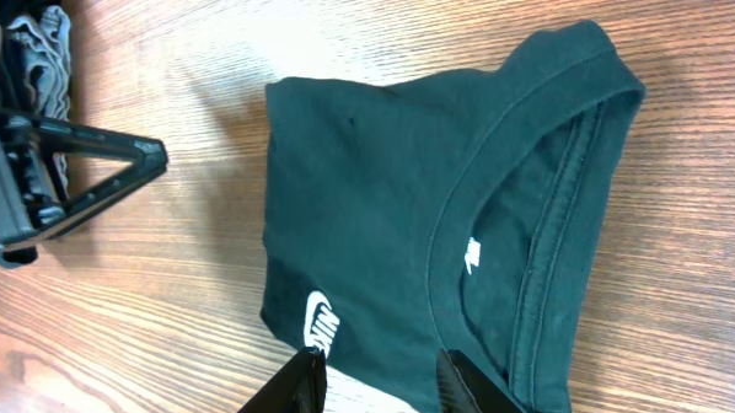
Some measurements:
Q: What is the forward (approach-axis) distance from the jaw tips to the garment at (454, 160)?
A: Approx. 12.0 centimeters.
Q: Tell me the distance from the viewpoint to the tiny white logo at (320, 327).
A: The camera is 25.7 centimeters from the tiny white logo at (320, 327).
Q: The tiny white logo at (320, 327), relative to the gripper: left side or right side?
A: Hmm, left.
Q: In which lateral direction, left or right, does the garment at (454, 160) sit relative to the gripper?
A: I'd say right.
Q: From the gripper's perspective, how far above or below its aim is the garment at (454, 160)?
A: That's 1.6 centimeters up, gripper frame.
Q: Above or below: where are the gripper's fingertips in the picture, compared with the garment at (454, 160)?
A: The gripper's fingertips appear below the garment at (454, 160) in the picture.
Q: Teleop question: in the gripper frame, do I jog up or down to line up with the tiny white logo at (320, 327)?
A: For pointing at the tiny white logo at (320, 327), the required vertical shift in the end effector's frame is down.
